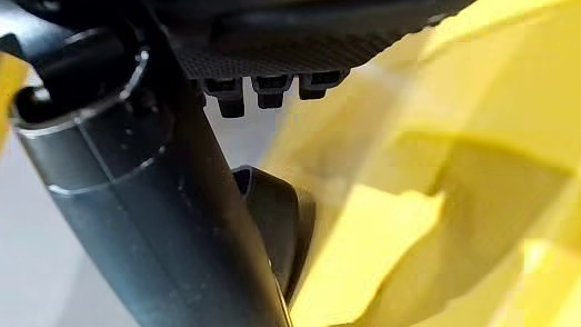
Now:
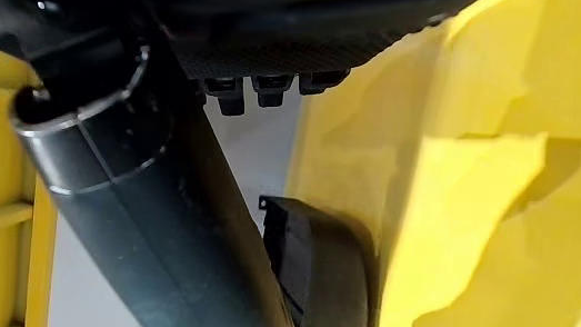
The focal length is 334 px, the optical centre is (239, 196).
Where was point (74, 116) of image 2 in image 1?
on the gripper
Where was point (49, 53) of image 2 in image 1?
on the gripper
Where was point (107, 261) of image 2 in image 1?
on the gripper
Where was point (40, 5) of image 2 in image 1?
on the gripper
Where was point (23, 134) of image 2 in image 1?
on the gripper
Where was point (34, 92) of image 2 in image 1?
on the gripper
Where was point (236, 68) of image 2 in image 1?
on the gripper
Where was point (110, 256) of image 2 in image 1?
on the gripper
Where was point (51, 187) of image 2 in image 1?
on the gripper
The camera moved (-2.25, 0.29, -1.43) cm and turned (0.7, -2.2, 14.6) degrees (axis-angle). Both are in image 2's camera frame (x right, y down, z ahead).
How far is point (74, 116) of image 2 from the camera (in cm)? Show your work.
Match in image 1: it moves with the camera, so can't triangulate
Estimated depth ~ 4.9 cm
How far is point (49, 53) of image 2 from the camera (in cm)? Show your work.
Match in image 1: it moves with the camera, so can't triangulate
Estimated depth ~ 5.2 cm
